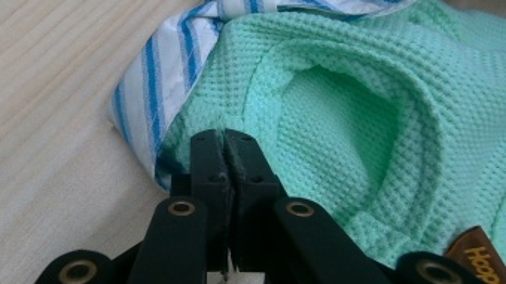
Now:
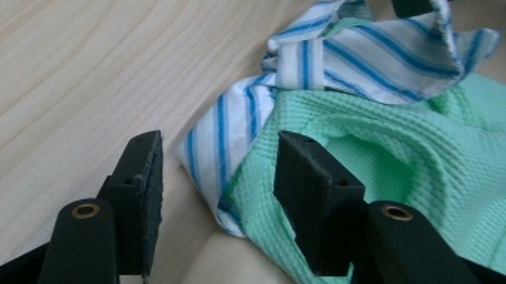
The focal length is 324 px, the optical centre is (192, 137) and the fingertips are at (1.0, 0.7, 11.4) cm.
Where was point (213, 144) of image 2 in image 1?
[143, 97]
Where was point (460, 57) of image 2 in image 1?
out of view
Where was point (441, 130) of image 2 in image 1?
[425, 47]
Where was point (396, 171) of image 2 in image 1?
[377, 108]
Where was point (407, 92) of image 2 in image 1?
out of view
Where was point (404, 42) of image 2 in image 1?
out of view
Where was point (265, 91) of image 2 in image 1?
[206, 24]
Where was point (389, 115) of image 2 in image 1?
[358, 34]
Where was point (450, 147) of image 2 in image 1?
[438, 69]
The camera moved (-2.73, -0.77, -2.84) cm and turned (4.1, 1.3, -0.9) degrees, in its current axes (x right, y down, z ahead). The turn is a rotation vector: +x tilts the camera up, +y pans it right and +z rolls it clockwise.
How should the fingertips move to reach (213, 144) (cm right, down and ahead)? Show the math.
Match in image 1: (143, 97)
Lens distortion: small
Corrected for the turn = (143, 97) rotated by (-4.1, -1.3, 0.9) degrees = (136, 119)
Disparity in x = 136 - 213 = -77 px
Pixels from centre = 136 - 192 = -56 px
Depth = (focal length · move right - pixels from centre · move ahead) / disparity = (324 · (-2.73) - (-56) · (-2.84)) / (-77) = (-884.52 - 159.04) / (-77) = -1043.56 / (-77) = 13.6 cm
Right of the camera = (x - centre x) · depth / focal length = (213 - 192) · 13.6 / 324 = 0.9 cm
Down from the camera = (y - centre y) · depth / focal length = (144 - 137) · 13.6 / 324 = 0.3 cm
Offset = (right, down, depth) - fingertips = (0.9, 0.3, 13.6) - (1.0, 0.7, 11.4) = (-0.1, -0.4, 2.2) cm
Between the fingers? no
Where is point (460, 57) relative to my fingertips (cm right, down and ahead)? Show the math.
Match in image 1: out of view, so can't triangulate
Depth by eye ≈ 12.0 cm
Right of the camera ≈ 10.1 cm
Down from the camera ≈ -3.0 cm
Offset = (right, down, depth) - fingertips = (10.1, -3.0, 12.0) - (1.0, 0.7, 11.4) = (9.1, -3.7, 0.6) cm
Between the fingers? no
